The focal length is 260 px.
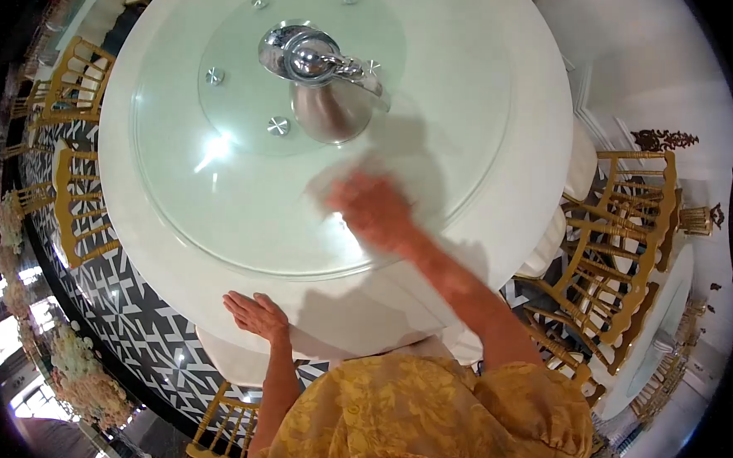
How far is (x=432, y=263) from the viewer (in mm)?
411

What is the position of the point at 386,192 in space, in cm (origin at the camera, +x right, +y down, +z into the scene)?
(3.6, -6.6, 45.6)

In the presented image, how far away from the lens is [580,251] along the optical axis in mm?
789

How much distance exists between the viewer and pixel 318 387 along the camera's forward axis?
1.082ft

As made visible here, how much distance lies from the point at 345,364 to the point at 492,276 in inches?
15.68

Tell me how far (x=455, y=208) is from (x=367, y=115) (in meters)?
0.271

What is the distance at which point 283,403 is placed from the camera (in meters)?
0.355

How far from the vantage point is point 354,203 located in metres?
0.474

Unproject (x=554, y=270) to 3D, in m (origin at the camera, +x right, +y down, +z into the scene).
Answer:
(1.189, 0.267, 1.276)

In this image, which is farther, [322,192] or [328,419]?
[322,192]

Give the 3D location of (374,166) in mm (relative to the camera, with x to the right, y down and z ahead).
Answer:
(15, -116, 466)

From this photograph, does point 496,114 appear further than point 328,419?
Yes

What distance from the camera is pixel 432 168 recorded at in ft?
1.731

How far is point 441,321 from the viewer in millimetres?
567

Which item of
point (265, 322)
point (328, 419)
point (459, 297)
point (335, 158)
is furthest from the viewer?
point (265, 322)

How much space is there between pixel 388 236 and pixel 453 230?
18.3cm

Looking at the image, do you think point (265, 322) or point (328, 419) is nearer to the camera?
point (328, 419)

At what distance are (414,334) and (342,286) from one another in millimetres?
214

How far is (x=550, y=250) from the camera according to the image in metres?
0.858

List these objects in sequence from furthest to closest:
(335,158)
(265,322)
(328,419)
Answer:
(265,322)
(335,158)
(328,419)

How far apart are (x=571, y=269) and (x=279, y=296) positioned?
1.072 meters

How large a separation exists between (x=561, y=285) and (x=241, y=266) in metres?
1.148

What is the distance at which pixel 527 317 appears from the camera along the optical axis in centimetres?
132.4
